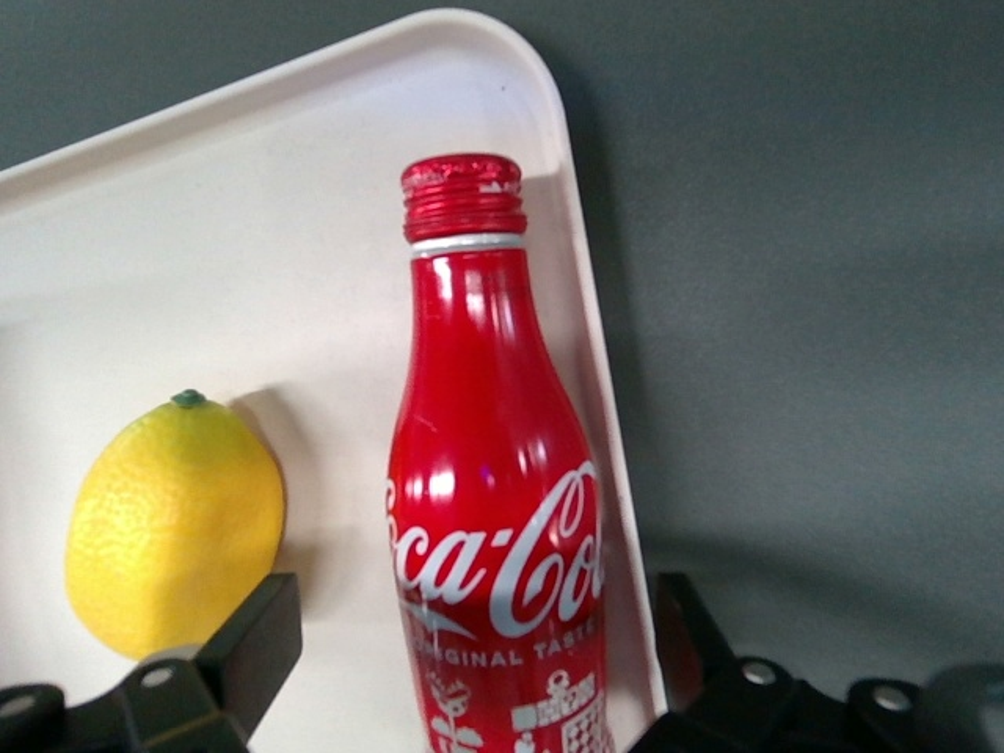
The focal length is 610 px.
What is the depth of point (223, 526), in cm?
16.5
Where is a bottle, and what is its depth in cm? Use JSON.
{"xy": [493, 513], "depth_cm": 12.6}
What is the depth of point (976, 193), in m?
0.14
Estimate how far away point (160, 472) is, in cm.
15.8
